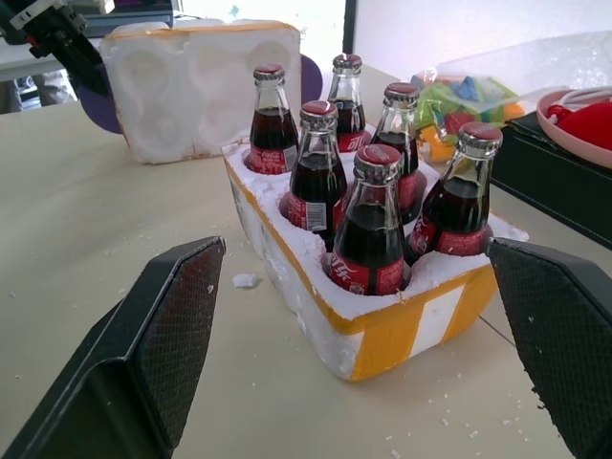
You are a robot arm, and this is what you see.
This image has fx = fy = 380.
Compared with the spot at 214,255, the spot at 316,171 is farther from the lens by 0.186 m.
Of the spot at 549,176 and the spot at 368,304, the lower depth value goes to the spot at 368,304.
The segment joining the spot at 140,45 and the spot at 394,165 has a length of 0.392 m.
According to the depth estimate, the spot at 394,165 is 0.211 m from the camera.
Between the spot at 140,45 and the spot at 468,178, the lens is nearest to the spot at 468,178.
